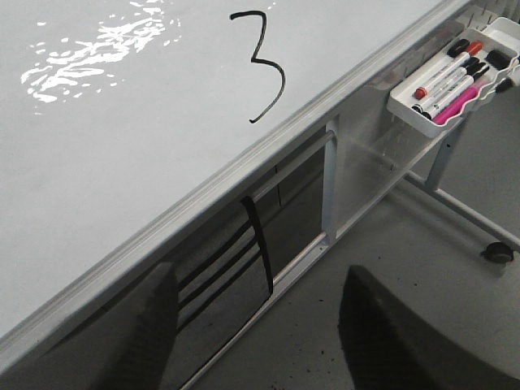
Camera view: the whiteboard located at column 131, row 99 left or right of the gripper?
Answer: left
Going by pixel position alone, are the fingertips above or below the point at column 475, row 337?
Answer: above
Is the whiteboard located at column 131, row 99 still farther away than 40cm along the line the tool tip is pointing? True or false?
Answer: false
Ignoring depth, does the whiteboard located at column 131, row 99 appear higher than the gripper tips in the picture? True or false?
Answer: true
